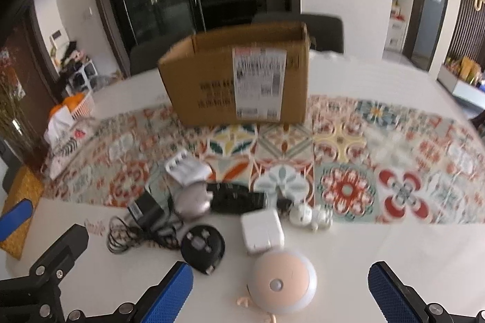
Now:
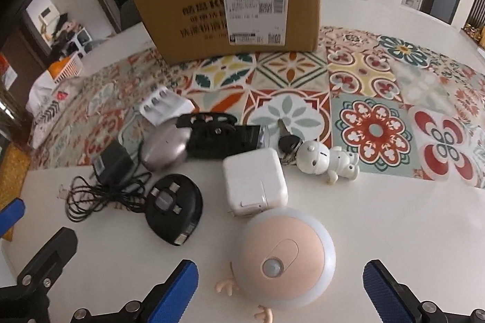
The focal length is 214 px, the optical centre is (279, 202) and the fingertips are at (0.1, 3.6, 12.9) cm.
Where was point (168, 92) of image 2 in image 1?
[188, 155]
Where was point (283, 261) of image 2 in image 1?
[283, 280]
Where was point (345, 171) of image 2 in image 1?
[322, 223]
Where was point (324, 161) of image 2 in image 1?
[308, 217]
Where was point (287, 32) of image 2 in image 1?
[282, 110]
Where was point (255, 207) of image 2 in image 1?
[263, 248]
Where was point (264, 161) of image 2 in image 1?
[268, 217]
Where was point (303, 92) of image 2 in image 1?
[294, 161]
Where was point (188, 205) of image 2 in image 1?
[216, 246]
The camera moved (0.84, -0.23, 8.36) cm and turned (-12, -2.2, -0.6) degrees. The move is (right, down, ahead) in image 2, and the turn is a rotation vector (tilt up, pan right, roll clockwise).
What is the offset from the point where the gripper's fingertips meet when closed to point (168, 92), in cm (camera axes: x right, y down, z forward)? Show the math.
Match in image 1: (188, 155)
Lens distortion: too large to triangulate
Depth ≈ 22.5 cm
Right of the camera ≈ -14.5 cm
Down from the camera ≈ -14.4 cm
Offset = (right, down, depth) - fingertips = (-14.5, -14.4, 22.5) - (0.1, 3.6, 12.9) = (-14.6, -18.0, 9.6) cm
Would closing now pinch that exact spot? no
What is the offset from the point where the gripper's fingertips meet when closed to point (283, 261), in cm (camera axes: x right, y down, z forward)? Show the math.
Match in image 1: (283, 280)
Lens distortion: too large to triangulate
Depth ≈ 12.8 cm
Right of the camera = (x - centre x) · depth / focal length = (283 - 279) · 12.8 / 214 = 0.2 cm
Down from the camera = (y - centre y) · depth / focal length = (261 - 202) · 12.8 / 214 = 3.5 cm
Offset = (right, down, depth) - fingertips = (0.2, 3.5, 12.8) - (0.1, 3.6, 12.9) = (0.1, -0.1, -0.1) cm
Would closing now pinch that exact spot? yes
